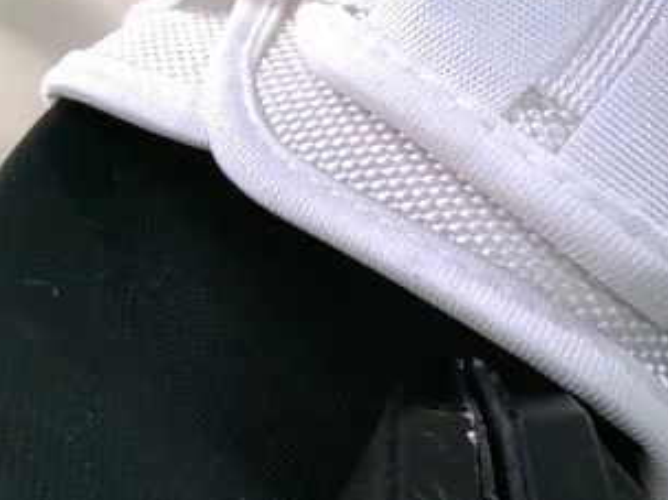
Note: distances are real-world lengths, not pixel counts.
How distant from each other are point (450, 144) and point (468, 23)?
14mm

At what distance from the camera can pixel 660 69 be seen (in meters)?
0.093

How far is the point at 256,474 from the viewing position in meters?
0.096

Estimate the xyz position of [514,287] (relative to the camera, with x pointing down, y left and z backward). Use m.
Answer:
(0.004, -0.018, -0.085)

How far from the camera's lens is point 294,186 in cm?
9.1

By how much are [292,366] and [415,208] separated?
0.028 m

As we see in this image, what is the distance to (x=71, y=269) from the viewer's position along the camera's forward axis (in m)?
0.104

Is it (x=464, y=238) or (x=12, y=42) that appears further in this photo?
(x=12, y=42)

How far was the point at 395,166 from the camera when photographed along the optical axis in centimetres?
9.0

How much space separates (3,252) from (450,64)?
0.181ft

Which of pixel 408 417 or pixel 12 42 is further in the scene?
pixel 12 42

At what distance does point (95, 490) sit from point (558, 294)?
2.07 inches

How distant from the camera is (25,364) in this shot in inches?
3.82

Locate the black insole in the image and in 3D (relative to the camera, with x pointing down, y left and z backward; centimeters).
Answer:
[122, 454], at (2.3, 2.3, -9.5)

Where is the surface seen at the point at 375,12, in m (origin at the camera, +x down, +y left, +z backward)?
(-0.025, -0.005, -0.093)

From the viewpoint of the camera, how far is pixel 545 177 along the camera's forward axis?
0.276ft

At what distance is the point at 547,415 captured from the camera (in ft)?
0.232
